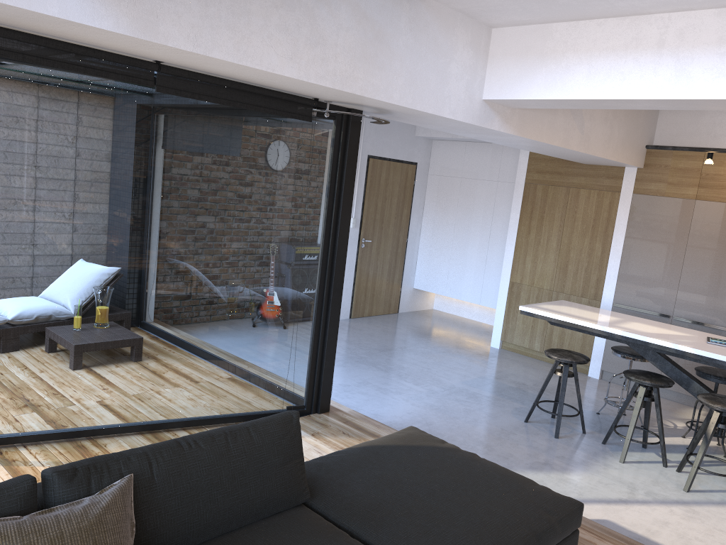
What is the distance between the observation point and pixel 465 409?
535cm

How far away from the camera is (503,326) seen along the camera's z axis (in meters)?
7.53

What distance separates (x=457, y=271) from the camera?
28.2 ft

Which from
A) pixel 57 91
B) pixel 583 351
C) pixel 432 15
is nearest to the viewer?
pixel 57 91

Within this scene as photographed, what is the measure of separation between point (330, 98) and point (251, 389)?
6.22ft

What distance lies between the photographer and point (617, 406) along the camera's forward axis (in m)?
5.46

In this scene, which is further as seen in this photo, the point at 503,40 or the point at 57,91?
the point at 503,40

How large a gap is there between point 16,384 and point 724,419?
4430 millimetres

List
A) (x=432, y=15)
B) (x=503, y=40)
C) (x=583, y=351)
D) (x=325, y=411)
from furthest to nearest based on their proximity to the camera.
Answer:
(x=583, y=351) > (x=325, y=411) > (x=503, y=40) > (x=432, y=15)

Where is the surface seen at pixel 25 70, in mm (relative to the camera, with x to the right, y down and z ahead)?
(-1682, -1052, 3129)

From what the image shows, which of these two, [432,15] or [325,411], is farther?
[325,411]

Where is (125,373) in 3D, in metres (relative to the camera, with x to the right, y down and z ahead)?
(-1.38, 0.53, 3.67)

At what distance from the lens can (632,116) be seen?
5.91 meters

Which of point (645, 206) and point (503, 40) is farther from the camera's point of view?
point (645, 206)

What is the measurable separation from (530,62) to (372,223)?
4473mm

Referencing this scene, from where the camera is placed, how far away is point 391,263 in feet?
28.4

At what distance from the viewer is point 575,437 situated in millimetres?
4998

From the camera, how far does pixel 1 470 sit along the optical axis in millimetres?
3175

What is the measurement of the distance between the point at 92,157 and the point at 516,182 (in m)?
5.15

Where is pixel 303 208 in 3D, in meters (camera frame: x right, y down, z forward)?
(-0.38, -0.47, 4.02)

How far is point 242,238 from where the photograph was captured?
152 inches

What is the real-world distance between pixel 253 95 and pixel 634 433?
4.08m

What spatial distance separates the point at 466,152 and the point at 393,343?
290 cm
